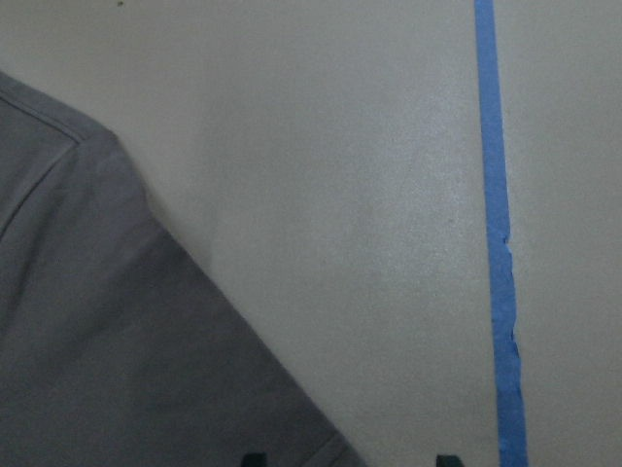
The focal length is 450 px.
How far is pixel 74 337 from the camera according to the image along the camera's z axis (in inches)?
7.76

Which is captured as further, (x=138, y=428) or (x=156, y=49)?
(x=156, y=49)

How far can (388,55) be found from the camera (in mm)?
241

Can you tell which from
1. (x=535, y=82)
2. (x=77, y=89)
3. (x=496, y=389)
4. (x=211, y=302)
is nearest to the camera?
(x=496, y=389)

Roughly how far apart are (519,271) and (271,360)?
111mm

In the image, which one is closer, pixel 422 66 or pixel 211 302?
pixel 211 302

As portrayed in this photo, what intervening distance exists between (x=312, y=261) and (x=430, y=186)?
0.065 metres

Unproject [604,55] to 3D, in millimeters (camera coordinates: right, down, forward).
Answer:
(149, -90, 229)

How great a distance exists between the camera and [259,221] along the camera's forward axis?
0.692 feet

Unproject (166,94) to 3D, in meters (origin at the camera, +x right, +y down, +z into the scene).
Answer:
(-0.079, -0.075, 0.245)

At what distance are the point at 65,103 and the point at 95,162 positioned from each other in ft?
0.162

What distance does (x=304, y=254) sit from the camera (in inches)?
7.97

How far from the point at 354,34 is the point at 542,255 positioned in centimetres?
15.2

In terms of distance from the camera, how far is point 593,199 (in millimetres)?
200

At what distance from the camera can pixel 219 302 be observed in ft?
0.649

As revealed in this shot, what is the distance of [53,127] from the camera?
24.2 centimetres

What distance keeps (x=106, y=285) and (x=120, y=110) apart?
0.099 meters

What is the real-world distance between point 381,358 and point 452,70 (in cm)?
15.2

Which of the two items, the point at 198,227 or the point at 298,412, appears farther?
the point at 198,227

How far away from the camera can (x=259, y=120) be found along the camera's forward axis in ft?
0.765

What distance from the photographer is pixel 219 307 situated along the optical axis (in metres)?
0.197

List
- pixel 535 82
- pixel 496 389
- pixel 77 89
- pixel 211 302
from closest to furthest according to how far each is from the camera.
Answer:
pixel 496 389 < pixel 211 302 < pixel 535 82 < pixel 77 89

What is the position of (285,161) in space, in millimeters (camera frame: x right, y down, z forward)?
(-13, -35, 222)
